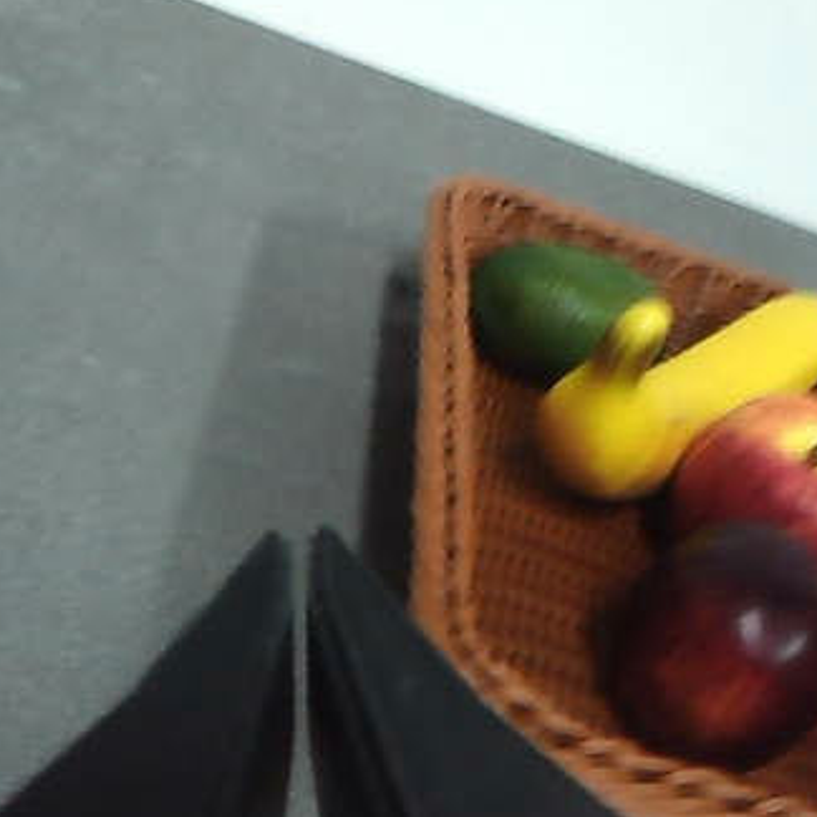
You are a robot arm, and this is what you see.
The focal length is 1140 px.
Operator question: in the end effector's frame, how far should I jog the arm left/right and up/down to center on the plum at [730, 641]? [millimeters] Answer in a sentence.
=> Move the gripper 109 millimeters to the right and 117 millimeters down.
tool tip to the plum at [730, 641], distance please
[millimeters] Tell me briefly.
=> Distance from the fingertips to the plum at [730, 641]: 213 millimeters.
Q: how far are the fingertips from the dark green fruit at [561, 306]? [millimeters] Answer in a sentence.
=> From the end effector fingertips to the dark green fruit at [561, 306] it is 337 millimeters.
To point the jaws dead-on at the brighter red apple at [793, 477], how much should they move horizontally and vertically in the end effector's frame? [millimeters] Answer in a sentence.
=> The gripper should go 150 millimeters to the right and 108 millimeters down.
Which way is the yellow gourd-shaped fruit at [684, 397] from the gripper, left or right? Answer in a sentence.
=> With the gripper as reference, the yellow gourd-shaped fruit at [684, 397] sits to the right.
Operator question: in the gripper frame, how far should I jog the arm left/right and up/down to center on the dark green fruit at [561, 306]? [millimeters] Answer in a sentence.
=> It's 100 millimeters to the right and 91 millimeters down in the gripper's frame.
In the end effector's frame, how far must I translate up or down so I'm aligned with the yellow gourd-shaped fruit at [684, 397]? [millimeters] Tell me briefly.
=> It's 109 millimeters down.
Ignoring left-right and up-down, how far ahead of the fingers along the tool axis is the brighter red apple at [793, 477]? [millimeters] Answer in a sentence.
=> The along-axis distance from the fingertips to the brighter red apple at [793, 477] works out to 207 millimeters.
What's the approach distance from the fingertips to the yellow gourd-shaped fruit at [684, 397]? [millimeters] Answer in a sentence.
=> The approach-axis offset between the TCP and the yellow gourd-shaped fruit at [684, 397] is 266 millimeters.
